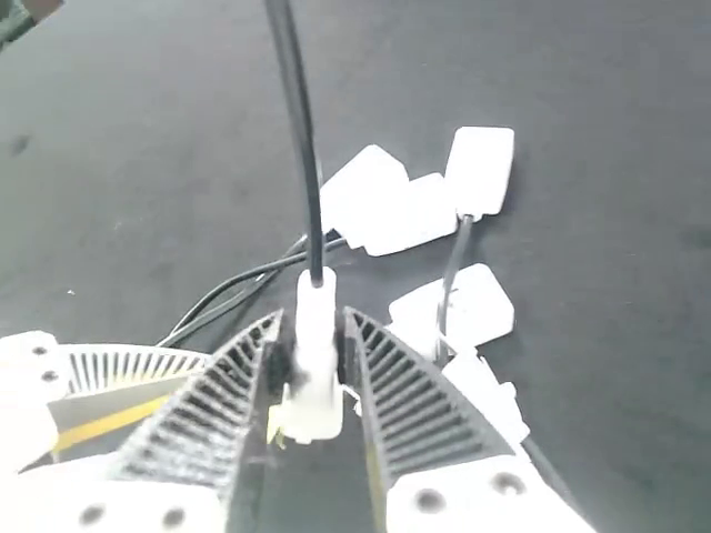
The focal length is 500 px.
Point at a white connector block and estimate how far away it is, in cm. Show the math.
Pixel: (312, 404)
Edge pixels: (312, 287), (312, 440)
Size in pixels = 440 - 287 = 153 px
Physical size ~ 4.0 cm
Depth = focal length * physical size / size in pixels = 500 * 4.0 / 153 = 13.1 cm
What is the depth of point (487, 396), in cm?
20.2
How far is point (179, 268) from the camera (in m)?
0.32
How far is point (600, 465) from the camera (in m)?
0.20
